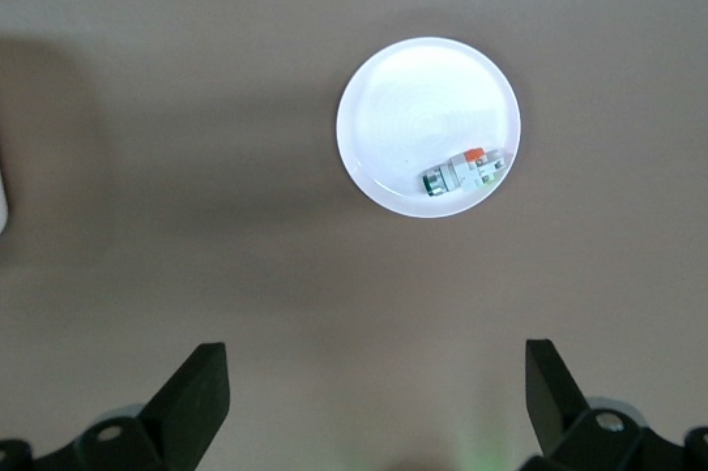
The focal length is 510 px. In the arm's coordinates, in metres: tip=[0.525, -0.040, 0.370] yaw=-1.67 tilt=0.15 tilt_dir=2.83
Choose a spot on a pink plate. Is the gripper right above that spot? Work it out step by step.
Pink plate: pixel (395, 125)
Going straight down, the gripper lands at: (407, 129)
Gap right in the image ≈ -0.012 m
Gap up in the image ≈ 0.004 m
Image right, in the arm's axes = (cos(yaw), sin(yaw)) = (cos(-1.67), sin(-1.67)) = (-0.099, -0.995)
Image up, in the arm's axes = (-sin(yaw), cos(yaw)) = (0.995, -0.099)
Move = gap right * image right + gap up * image up = -0.012 * (-0.099, -0.995) + 0.004 * (0.995, -0.099) = (0.005, 0.012) m
New position = tip + move = (0.525, -0.040) + (0.005, 0.012) = (0.530, -0.028) m
Length of the move = sqrt(0.005^2 + 0.012^2) = 0.013 m
Lined up (within 0.02 m)? 0.013 < 0.02, so yes
